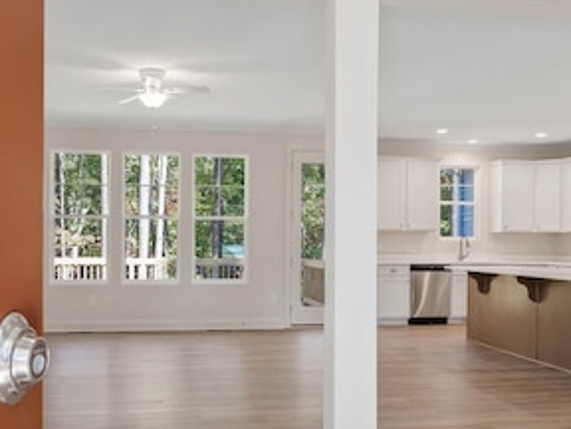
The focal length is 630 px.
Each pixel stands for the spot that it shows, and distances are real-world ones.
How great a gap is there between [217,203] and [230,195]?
218mm

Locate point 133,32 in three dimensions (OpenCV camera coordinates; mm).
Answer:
(-1069, -1265, 4392)

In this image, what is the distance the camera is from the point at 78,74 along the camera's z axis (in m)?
5.43

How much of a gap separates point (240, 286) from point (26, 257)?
7.79 meters

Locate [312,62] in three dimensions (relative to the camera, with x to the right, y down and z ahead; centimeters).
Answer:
(20, -121, 514)

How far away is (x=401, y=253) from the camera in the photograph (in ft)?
30.2

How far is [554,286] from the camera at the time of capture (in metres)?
6.01

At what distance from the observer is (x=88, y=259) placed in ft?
25.9

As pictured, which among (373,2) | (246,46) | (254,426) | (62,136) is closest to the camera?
(373,2)

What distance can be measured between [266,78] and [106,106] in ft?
6.73

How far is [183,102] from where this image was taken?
21.6 ft

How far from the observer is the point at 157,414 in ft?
13.7

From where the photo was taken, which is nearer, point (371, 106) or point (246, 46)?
point (371, 106)

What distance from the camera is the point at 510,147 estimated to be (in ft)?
31.1

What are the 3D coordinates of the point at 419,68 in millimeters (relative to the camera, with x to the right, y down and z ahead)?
(1093, -1203, 5375)

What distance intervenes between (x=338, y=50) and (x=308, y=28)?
1.35 meters

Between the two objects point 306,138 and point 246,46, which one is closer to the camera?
point 246,46

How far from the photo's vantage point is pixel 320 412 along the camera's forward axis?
4.29 metres

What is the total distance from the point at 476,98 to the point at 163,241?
13.7 ft

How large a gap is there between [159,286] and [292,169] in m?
2.36

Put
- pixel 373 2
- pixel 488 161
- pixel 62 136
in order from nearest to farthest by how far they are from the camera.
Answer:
pixel 373 2 < pixel 62 136 < pixel 488 161

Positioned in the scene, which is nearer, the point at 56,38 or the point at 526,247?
the point at 56,38

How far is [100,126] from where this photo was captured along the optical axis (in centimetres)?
780
